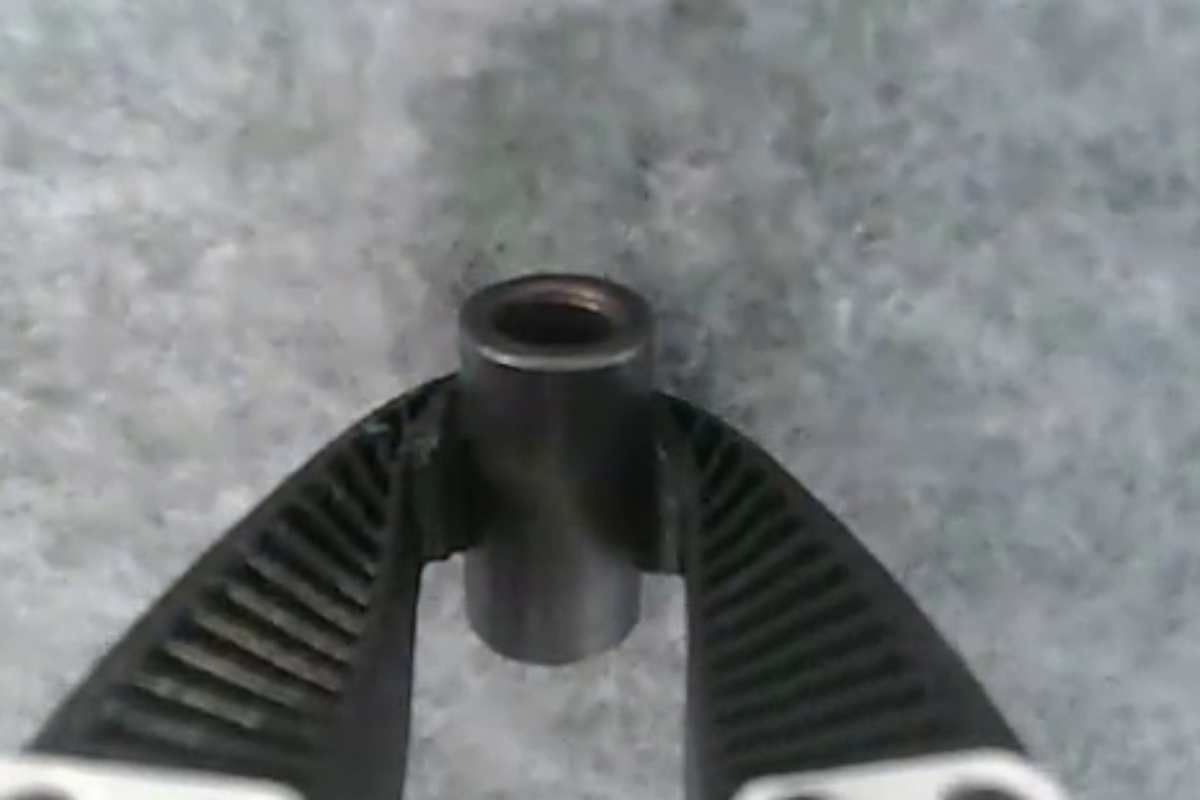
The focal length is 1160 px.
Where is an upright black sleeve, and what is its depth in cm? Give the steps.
Location: (556, 520)
Opposite edges: (555, 273), (573, 663)
Size in pixels = √((573 − 555)² + (663 − 273)²) = 390 px
True size ≈ 3.9 cm
Depth = focal length × true size ÷ size in pixels = 1160 × 3.9 ÷ 390 = 11.6 cm
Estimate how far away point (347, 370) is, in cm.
12.1
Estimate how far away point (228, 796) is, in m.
0.074
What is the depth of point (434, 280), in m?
0.119
